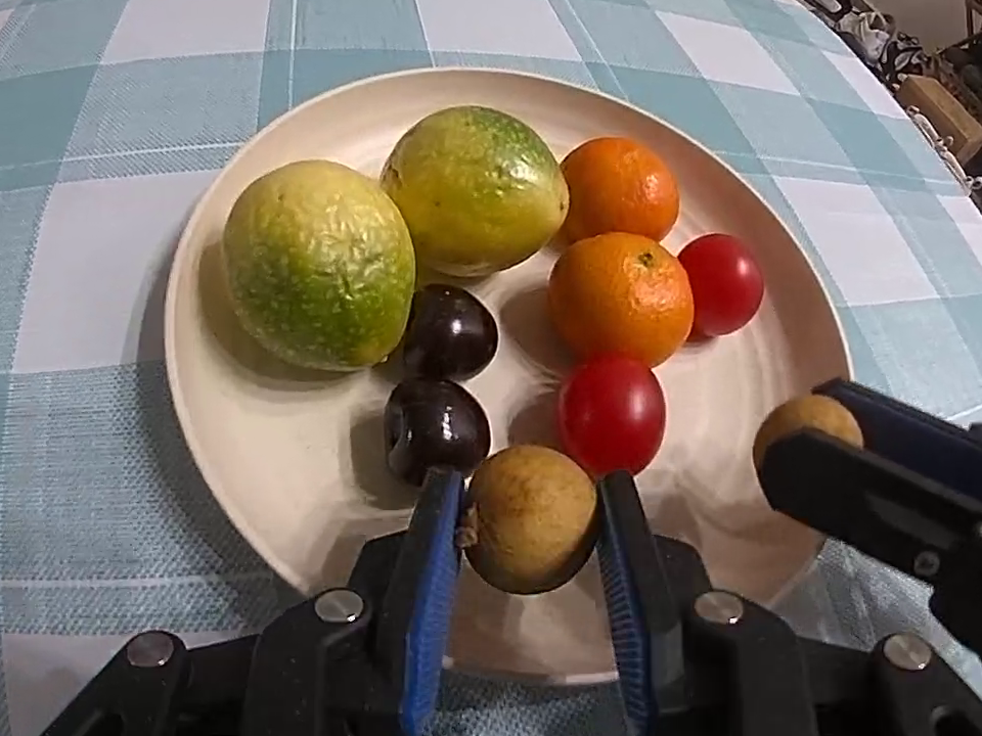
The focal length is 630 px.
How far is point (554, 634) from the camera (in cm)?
13.1
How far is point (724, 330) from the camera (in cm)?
19.2
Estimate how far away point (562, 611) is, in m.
0.14
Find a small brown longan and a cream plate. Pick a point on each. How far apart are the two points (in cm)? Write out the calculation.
Small brown longan: at (532, 533), depth ~ 10.8 cm
Cream plate: at (792, 338), depth ~ 20.0 cm
Gap across the image ~ 9.4 cm
Depth gap = 20.0 - 10.8 = 9.2 cm
Straight-line distance = sqrt(gap across the image**2 + depth gap**2) = sqrt(9.4**2 + 9.2**2) = 13.2 cm
